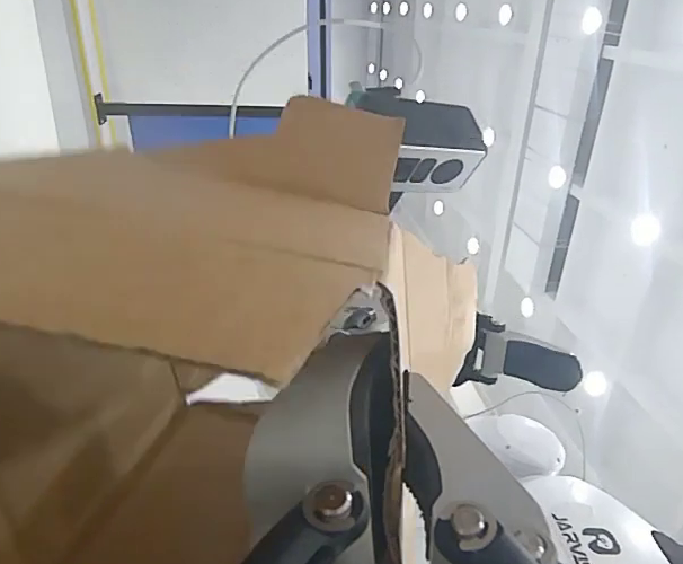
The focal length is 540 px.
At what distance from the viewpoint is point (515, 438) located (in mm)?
622

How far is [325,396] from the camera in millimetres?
104

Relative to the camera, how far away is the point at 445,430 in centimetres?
10.6

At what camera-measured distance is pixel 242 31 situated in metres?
2.824

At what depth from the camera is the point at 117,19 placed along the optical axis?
2745 mm

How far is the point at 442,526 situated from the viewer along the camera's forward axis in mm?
82

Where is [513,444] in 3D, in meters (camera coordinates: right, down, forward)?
(0.206, 0.193, 0.613)

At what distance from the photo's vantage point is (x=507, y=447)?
24.08 inches

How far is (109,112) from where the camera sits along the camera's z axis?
285.3 cm

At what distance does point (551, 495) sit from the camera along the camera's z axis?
1.622ft
